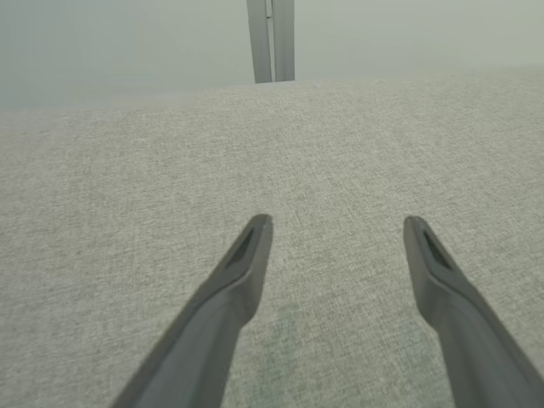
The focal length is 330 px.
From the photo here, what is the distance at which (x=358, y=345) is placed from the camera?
119 mm

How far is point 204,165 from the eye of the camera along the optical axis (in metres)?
0.21

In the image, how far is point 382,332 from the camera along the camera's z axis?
12.2cm

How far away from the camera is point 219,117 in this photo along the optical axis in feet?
0.88

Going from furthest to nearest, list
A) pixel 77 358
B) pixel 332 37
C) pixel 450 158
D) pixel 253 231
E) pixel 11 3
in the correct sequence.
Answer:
pixel 332 37, pixel 11 3, pixel 450 158, pixel 77 358, pixel 253 231

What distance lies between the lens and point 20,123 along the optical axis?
28.2cm

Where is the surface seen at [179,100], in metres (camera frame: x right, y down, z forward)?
(-0.080, -0.092, 0.305)

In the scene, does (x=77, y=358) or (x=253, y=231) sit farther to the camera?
(x=77, y=358)

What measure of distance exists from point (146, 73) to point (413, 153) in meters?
0.54

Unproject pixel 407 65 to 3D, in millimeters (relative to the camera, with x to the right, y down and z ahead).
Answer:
(289, -299, 664)

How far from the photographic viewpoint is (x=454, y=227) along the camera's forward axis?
0.16 meters

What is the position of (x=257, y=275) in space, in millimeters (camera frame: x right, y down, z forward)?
(-4, 19, 88)

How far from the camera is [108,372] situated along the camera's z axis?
4.81 inches

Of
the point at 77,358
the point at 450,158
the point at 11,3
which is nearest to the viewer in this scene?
the point at 77,358

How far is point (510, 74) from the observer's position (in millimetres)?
348

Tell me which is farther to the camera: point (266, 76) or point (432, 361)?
point (266, 76)

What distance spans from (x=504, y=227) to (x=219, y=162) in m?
0.17

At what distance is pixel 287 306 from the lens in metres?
0.13

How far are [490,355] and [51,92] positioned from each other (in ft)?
2.33

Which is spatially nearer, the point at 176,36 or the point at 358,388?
the point at 358,388

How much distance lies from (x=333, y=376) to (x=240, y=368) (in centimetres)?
3.3

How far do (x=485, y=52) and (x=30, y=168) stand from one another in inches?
33.50

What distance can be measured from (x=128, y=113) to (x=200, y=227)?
0.16 meters
